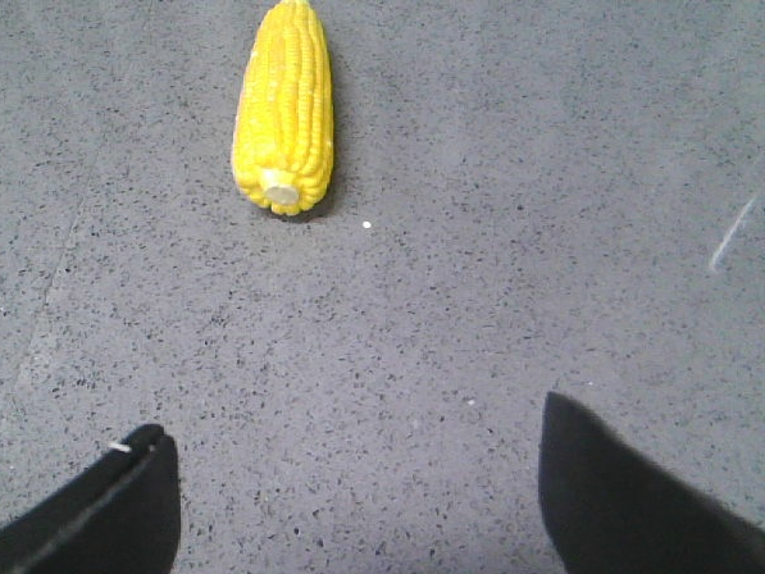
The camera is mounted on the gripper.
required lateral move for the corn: left
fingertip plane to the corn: 21.4 cm
